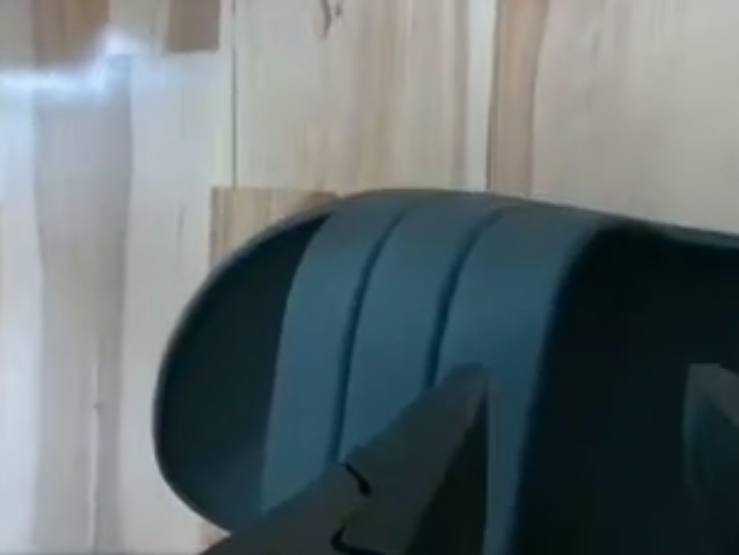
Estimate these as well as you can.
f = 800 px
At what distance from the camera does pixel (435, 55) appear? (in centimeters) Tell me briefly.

In this image, the depth of pixel (435, 55) is roughly 20.8 cm.

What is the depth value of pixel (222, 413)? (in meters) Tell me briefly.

Pixel (222, 413) sits 0.218 m from the camera.

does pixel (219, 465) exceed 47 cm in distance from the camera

No.

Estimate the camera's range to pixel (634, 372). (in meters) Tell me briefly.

Pixel (634, 372) sits 0.142 m from the camera.

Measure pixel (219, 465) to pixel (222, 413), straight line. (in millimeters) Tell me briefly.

Straight-line distance, pixel (219, 465) to pixel (222, 413): 13 mm.

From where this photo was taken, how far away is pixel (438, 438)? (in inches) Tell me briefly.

Measured from the camera, pixel (438, 438) is 3.2 in away.

